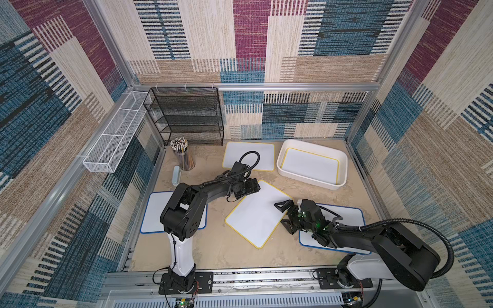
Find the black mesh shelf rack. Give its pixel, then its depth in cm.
(193, 114), 111.5 cm
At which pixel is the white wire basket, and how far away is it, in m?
(104, 156), 0.715 m
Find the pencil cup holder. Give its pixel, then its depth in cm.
(179, 145), 95.9 cm
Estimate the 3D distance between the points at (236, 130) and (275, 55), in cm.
48.4
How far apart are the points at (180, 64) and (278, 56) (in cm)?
44.5
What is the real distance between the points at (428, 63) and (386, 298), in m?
0.87
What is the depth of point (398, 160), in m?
0.87
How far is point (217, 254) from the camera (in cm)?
81.9
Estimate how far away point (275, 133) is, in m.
1.24
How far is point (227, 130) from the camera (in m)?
1.21
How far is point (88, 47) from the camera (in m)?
0.70
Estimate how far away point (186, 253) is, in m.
0.59
